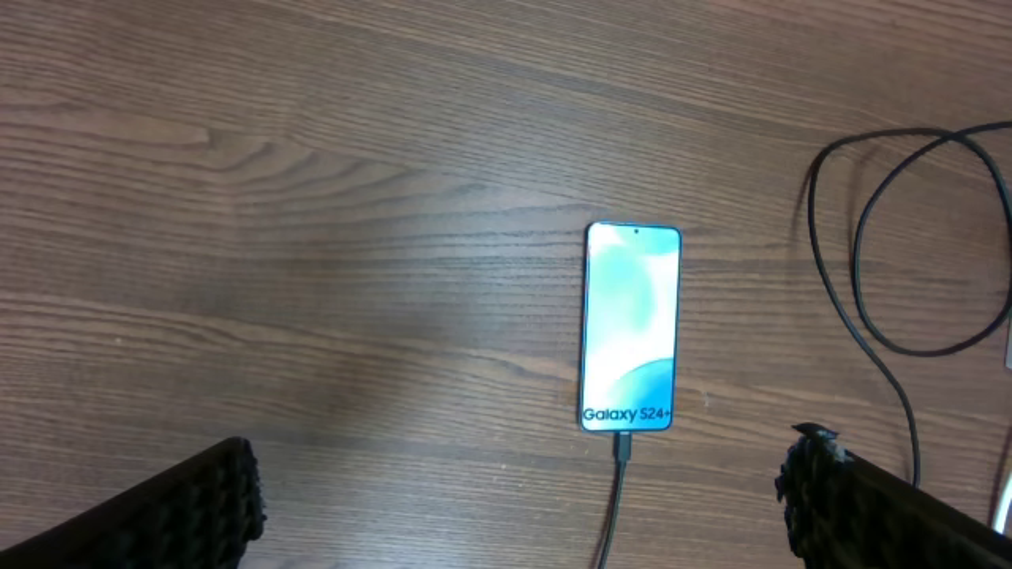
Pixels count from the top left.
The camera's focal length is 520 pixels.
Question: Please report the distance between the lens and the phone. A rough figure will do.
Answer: approx. 39 centimeters

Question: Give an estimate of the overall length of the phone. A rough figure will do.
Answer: approx. 16 centimeters

